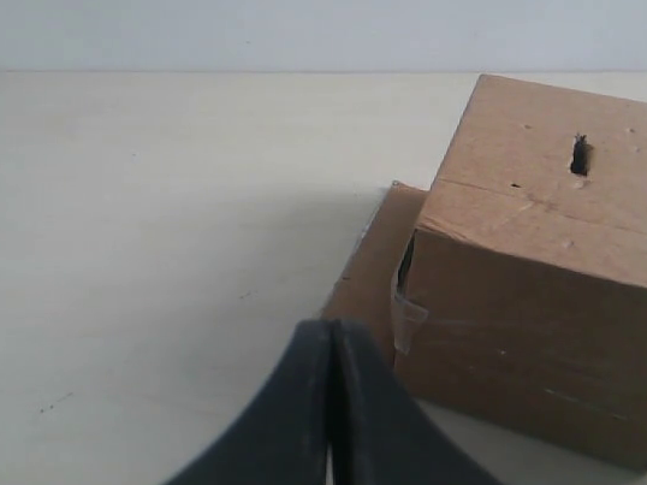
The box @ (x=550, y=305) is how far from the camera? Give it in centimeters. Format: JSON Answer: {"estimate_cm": 24.9}
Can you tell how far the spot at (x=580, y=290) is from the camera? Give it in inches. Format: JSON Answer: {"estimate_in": 9.5}
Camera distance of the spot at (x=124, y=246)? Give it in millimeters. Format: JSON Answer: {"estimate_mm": 413}
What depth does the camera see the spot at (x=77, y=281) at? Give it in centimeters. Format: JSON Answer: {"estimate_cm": 38.5}
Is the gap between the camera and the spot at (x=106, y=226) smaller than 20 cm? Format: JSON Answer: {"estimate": false}
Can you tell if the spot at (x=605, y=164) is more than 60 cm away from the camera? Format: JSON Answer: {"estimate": false}
